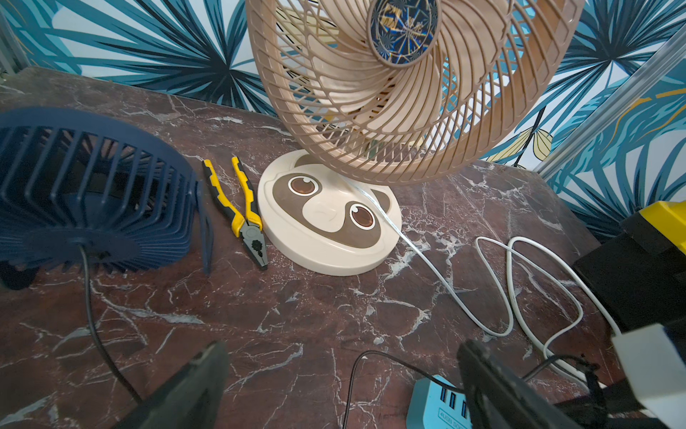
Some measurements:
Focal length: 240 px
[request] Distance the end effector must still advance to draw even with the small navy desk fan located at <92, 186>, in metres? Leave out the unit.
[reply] 0.085
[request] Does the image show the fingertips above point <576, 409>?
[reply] yes
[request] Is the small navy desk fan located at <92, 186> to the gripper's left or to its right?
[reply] left
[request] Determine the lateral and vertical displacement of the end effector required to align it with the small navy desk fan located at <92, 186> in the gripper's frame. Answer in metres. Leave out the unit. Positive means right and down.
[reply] [-0.163, -0.033]
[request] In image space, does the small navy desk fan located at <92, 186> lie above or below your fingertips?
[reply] above
